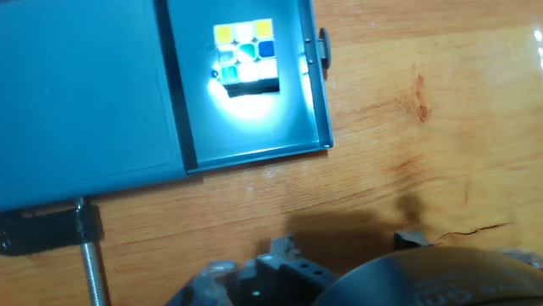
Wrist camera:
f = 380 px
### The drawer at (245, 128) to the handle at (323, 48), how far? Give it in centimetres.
11.7 centimetres.

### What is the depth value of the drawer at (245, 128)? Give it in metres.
0.421 metres.

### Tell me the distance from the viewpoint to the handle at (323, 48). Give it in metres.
0.382 metres.

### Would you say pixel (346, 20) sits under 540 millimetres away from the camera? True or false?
True.

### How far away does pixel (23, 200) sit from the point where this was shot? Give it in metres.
0.350 metres.

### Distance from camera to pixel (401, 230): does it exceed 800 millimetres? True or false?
False.

